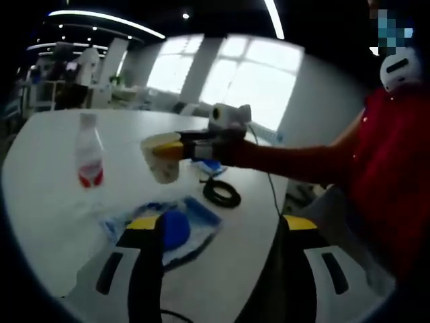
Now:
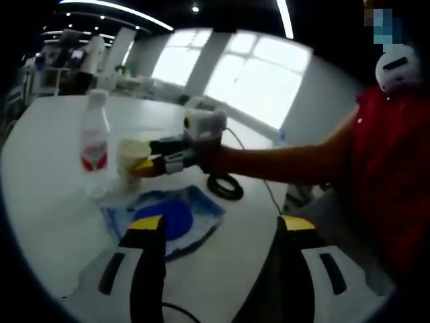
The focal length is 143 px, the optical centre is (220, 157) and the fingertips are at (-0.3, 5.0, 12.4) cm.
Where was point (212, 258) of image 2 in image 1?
[210, 266]
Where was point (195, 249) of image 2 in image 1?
[193, 258]
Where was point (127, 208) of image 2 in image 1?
[125, 220]
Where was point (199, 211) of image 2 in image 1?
[196, 221]
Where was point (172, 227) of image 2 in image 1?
[169, 236]
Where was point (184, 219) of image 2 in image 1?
[181, 230]
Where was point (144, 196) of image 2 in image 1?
[142, 208]
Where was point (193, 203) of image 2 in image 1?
[190, 213]
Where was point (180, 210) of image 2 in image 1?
[177, 220]
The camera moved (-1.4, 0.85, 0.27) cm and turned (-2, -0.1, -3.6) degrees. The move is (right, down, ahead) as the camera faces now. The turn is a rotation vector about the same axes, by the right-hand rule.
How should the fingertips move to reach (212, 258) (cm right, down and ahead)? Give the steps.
Match in image 1: (210, 266)
Lens distortion: too large to triangulate
Estimated depth: about 18.6 cm
Right of the camera: about -1.3 cm
Down from the camera: about 16.0 cm
From the fingertips = (right, down, depth) - fingertips = (-1.3, 16.0, 18.6) - (-0.3, 5.0, 12.4) = (-1.0, 11.0, 6.2) cm
Between the fingers? no
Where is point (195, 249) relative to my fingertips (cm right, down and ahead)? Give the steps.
Match in image 1: (193, 258)
Lens distortion: too large to triangulate
Estimated depth: about 19.0 cm
Right of the camera: about -4.1 cm
Down from the camera: about 14.6 cm
From the fingertips = (right, down, depth) - fingertips = (-4.1, 14.6, 19.0) - (-0.3, 5.0, 12.4) = (-3.8, 9.6, 6.6) cm
Between the fingers? no
